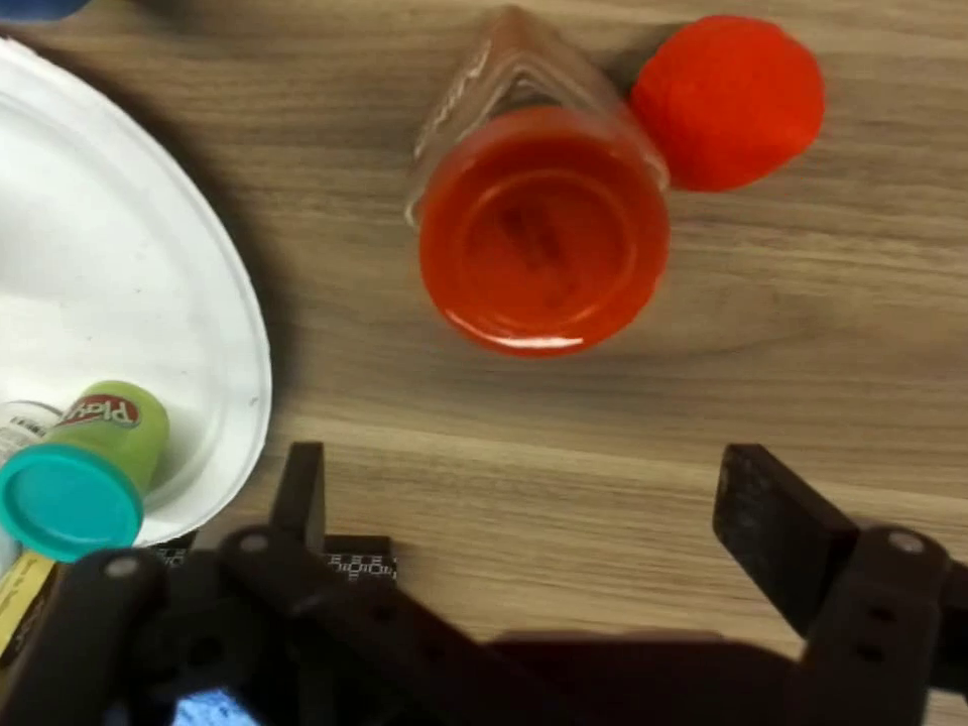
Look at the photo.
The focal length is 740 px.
Which is nearer in depth, the cap at [545, 213] or the white plate?
the cap

How far apart are the cap at [545, 213] and the white plate at [74, 283] in real space, point to point?
about 20.1 cm

Planning a pinch grasp on the cap at [545, 213]: how wide is it?
about 4.2 cm

